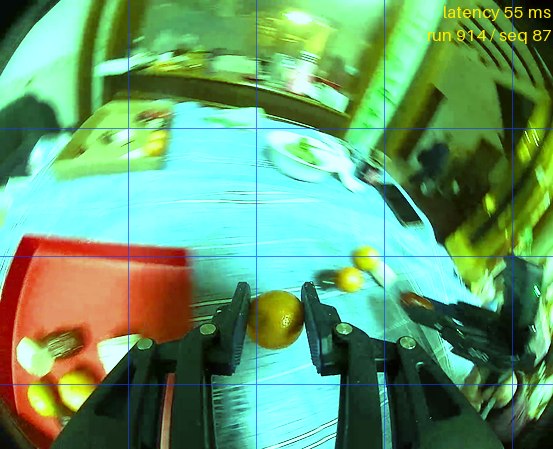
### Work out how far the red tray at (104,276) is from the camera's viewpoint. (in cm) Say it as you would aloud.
Seventeen centimetres

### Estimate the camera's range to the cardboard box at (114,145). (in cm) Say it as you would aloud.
Thirty centimetres

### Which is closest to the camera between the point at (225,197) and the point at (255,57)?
The point at (225,197)

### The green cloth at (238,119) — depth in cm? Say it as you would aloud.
Forty-eight centimetres

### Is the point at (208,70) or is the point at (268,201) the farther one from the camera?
The point at (208,70)

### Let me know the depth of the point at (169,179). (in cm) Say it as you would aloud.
Twenty-eight centimetres

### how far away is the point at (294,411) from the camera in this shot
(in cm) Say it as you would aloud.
Fourteen centimetres

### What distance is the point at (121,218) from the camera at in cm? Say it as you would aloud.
Twenty-two centimetres

